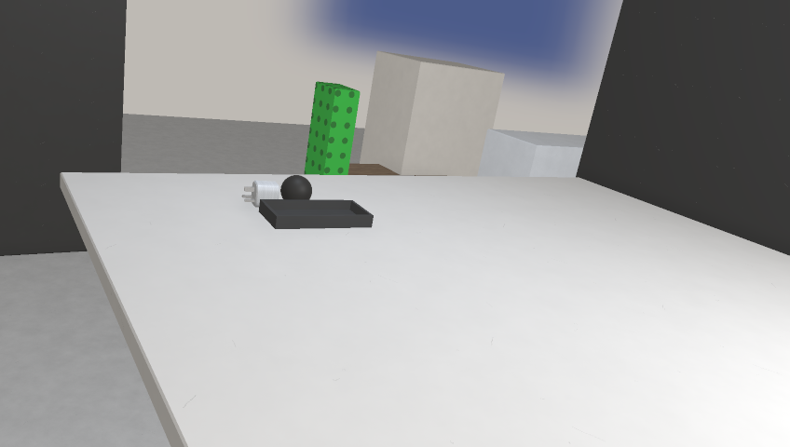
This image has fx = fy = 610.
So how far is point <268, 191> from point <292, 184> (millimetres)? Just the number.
44

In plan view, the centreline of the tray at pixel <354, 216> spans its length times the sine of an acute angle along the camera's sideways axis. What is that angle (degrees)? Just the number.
57

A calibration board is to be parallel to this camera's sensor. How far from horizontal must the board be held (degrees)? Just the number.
72

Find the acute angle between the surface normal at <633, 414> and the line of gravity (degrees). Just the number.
0

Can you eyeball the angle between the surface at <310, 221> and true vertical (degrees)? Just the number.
3

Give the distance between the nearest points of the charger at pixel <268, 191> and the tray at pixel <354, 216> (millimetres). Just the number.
10

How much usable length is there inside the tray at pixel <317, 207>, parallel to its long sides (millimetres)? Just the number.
167

